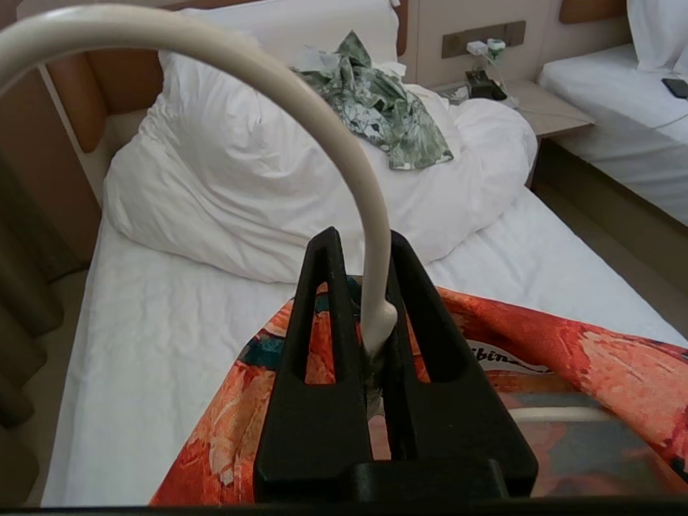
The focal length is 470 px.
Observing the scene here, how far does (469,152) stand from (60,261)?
178.4 cm

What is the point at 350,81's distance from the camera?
1010 mm

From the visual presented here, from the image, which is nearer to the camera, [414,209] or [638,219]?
[414,209]

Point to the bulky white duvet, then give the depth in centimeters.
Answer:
(256, 186), 100.2 centimeters

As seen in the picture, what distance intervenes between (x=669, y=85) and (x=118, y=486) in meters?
2.00

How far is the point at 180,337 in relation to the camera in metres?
0.97

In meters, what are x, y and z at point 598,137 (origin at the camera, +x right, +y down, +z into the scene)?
(0.934, -0.445, 1.781)

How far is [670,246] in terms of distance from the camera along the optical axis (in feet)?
5.58

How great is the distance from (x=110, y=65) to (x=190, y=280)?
864 mm

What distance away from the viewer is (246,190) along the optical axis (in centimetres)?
101.8

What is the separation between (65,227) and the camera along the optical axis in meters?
1.91

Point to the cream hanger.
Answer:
[287,86]

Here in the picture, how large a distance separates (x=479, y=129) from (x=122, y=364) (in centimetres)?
106.3

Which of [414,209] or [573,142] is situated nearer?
[414,209]

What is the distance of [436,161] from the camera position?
1053 millimetres

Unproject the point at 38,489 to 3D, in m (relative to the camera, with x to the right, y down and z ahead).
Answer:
(-0.907, 0.686, 1.309)

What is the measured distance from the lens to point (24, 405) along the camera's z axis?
1.46m

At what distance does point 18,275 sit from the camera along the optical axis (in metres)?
1.65

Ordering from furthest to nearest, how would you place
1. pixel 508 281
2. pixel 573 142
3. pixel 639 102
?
pixel 573 142 → pixel 639 102 → pixel 508 281
